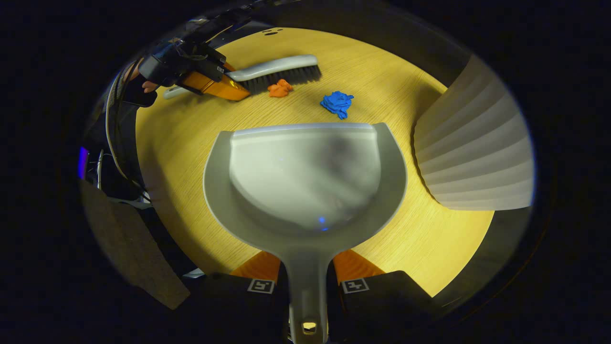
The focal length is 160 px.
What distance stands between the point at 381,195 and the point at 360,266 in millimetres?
81

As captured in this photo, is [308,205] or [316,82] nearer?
[308,205]

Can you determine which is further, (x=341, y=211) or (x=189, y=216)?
(x=189, y=216)

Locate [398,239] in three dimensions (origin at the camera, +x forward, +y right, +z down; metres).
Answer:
(0.163, 0.126, 0.098)

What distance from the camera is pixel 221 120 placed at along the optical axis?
0.21m

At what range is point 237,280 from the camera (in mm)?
63

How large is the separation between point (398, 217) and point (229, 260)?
24.2 centimetres

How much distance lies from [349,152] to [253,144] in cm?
11.3

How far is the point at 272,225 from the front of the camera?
0.474 ft

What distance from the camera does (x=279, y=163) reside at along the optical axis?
0.17 m

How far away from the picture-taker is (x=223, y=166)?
0.15 metres

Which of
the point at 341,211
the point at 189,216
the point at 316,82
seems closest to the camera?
the point at 341,211

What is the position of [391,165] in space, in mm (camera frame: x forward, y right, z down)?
(137, 86, -12)

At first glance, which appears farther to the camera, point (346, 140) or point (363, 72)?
point (363, 72)

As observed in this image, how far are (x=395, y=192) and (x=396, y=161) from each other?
3.6cm

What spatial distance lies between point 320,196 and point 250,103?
0.20 meters

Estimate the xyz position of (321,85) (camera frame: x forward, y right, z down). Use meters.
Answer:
(0.219, 0.025, -0.177)

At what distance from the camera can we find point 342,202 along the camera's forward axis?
15.3 cm

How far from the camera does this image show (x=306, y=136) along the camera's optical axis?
0.17m

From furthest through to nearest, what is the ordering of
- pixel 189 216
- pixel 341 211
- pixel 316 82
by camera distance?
pixel 316 82 > pixel 189 216 > pixel 341 211

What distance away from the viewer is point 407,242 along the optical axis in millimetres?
161

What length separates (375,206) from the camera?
0.14 meters

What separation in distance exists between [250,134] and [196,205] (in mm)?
145
